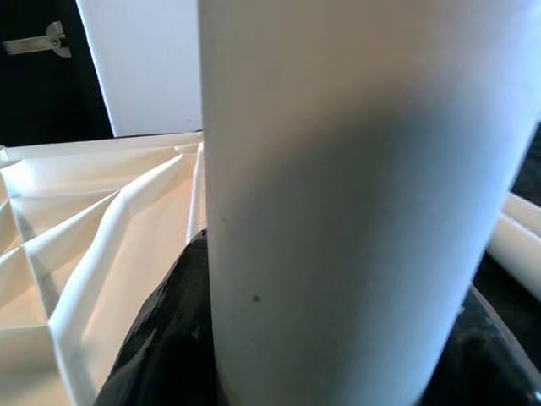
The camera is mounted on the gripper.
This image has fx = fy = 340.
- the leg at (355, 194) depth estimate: 2.0 inches
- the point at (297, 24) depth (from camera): 1.7 inches
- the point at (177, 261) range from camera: 2.9 inches
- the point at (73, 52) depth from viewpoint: 22.9 inches
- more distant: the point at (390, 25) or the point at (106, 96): the point at (106, 96)
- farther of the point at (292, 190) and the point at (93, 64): the point at (93, 64)
